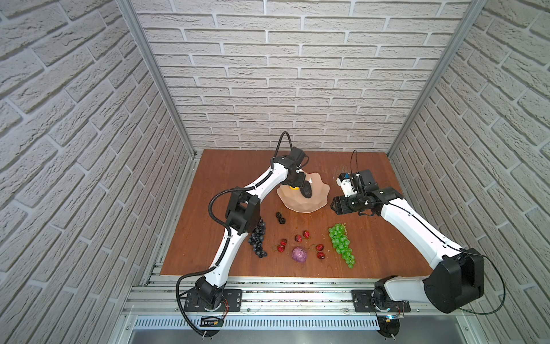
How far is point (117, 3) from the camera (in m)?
0.697
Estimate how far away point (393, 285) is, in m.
0.622
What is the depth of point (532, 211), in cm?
55.7
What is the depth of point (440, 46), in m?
0.838
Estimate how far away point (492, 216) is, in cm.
66.6
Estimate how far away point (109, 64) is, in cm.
65.9
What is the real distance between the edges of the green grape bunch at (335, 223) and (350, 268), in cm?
18.1
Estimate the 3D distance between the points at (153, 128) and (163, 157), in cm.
13.9
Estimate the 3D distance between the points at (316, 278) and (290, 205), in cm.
32.7
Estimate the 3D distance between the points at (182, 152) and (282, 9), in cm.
85.1
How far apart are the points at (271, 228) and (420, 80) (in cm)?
95.4
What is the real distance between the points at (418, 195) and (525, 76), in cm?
59.9
